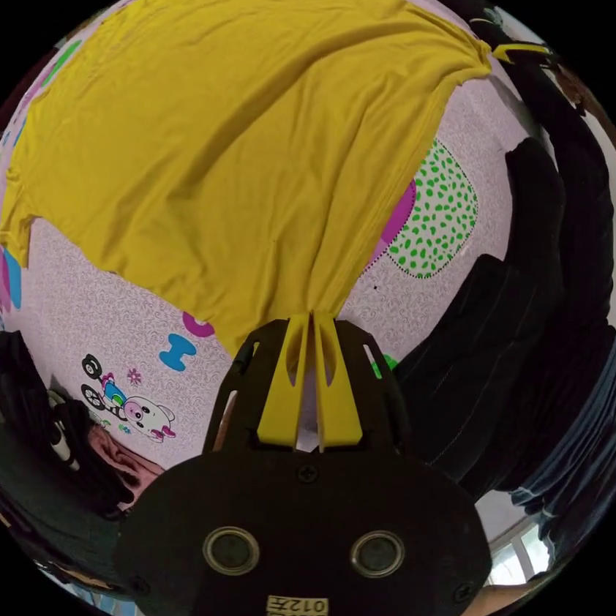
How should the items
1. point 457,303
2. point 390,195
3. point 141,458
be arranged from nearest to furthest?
point 390,195 < point 457,303 < point 141,458

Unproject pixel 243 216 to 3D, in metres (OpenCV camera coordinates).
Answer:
(-0.046, -0.067, 0.139)

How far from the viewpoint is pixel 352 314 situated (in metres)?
0.179

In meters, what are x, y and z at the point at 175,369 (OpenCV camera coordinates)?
(-0.136, 0.061, 0.178)

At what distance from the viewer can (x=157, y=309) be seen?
6.11 inches

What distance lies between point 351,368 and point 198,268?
0.437 feet

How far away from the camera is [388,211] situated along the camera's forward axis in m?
0.151

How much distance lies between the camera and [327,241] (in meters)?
0.151

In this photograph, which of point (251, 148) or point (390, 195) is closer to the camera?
point (251, 148)

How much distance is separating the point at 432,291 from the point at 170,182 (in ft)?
0.807

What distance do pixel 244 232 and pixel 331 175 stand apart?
0.253 ft

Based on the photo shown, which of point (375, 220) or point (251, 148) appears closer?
point (251, 148)

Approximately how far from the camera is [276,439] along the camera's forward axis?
59mm

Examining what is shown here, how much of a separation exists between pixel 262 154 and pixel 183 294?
12.5 centimetres

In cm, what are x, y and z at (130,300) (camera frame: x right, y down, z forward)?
(-16.4, -0.9, 14.8)

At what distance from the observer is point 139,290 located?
147 mm

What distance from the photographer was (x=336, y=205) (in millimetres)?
144

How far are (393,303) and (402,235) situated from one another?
6.1 centimetres

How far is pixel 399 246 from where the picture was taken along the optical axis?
16.3 centimetres

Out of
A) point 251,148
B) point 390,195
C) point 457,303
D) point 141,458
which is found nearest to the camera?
point 251,148

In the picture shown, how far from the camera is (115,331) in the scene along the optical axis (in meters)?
0.155

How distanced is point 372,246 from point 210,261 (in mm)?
128

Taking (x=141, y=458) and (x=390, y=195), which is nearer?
(x=390, y=195)
